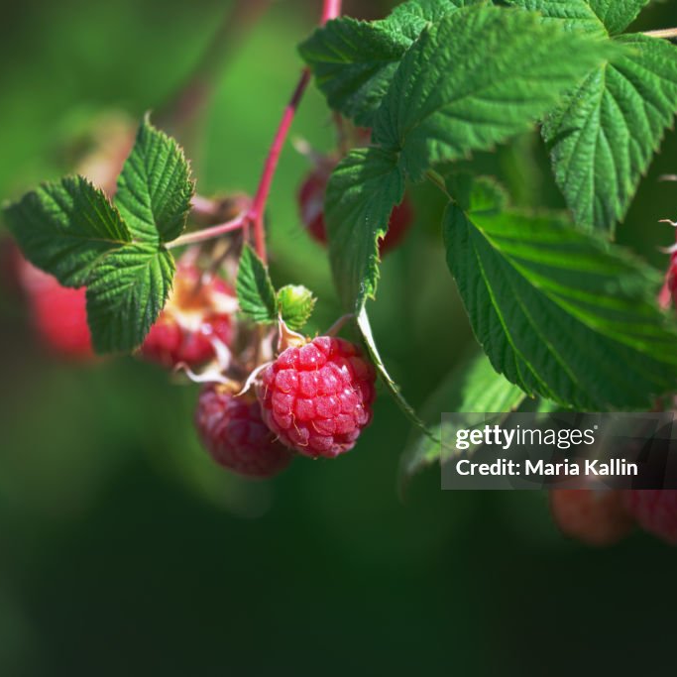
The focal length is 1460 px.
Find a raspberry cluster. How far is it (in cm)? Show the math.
Position in the image: (216, 343)
Endpoints: (9, 240), (362, 428)
Size in pixels = sqrt((362 - 9)^2 + (428 - 240)^2) = 400 px
True size: about 6.5 cm
Depth = focal length * true size / size in pixels = 1460 * 6.5 / 400 = 23.7 cm
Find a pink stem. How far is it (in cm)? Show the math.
Position in the image: (273, 164)
Endpoints: (259, 257), (305, 68)
Size in pixels = sqrt((305 - 259)^2 + (257 - 68)^2) = 195 px
True size: about 3.1 cm
Depth = focal length * true size / size in pixels = 1460 * 3.1 / 195 = 23.2 cm
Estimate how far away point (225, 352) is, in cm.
24.3
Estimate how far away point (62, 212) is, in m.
0.232
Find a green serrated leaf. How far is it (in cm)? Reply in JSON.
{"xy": [565, 311], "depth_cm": 19.0}
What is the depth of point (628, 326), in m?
0.186
